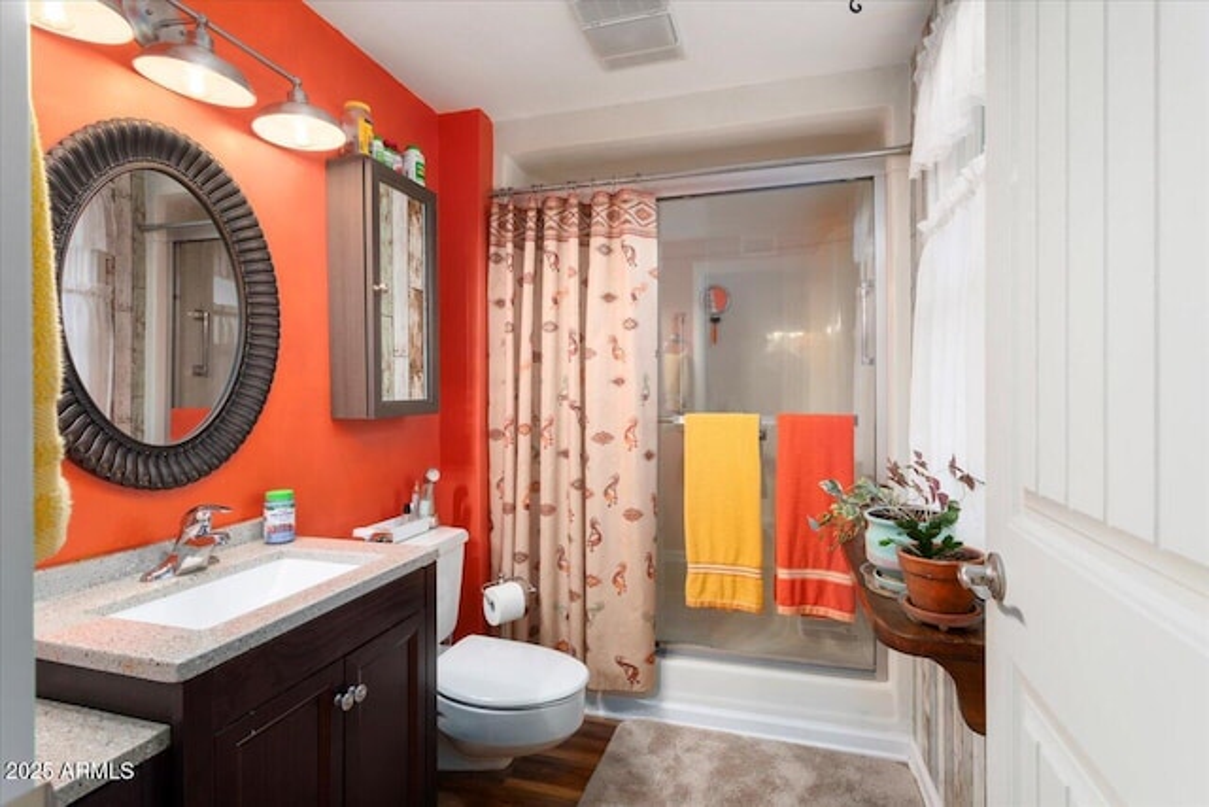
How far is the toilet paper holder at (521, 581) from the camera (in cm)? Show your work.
Opposite edges: (484, 583), (537, 591)
Real size ≈ 22.3 cm
Apparent size = √((537 - 484)² + (591 - 583)²) = 54 px
Focal length ≈ 580 px
Distance from the camera = focal length · real size / apparent size = 580 · 22.3 / 54 = 239.5 cm
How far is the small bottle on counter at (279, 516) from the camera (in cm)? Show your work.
Opposite edges: (279, 488), (279, 544)
Real size ≈ 15.3 cm
Apparent size = 544 - 488 = 56 px
Distance from the camera = focal length · real size / apparent size = 580 · 15.3 / 56 = 158.5 cm
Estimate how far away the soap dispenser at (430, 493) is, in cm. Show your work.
Opposite edges: (434, 467), (431, 525)
Real size ≈ 21.3 cm
Apparent size = √((434 - 431)² + (525 - 467)²) = 58 px
Distance from the camera = focal length · real size / apparent size = 580 · 21.3 / 58 = 213.0 cm
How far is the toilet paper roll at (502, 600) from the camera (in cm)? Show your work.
Opposite edges: (502, 580), (502, 625)
Real size ≈ 16.7 cm
Apparent size = 625 - 580 = 45 px
Distance from the camera = focal length · real size / apparent size = 580 · 16.7 / 45 = 215.2 cm
